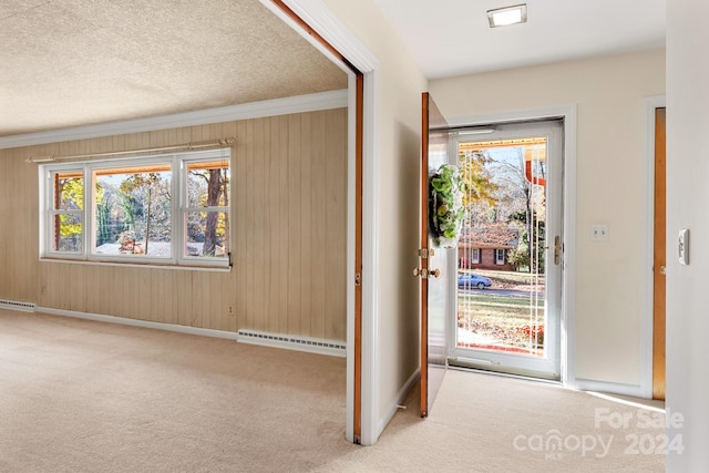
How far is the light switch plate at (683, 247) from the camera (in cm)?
110.5
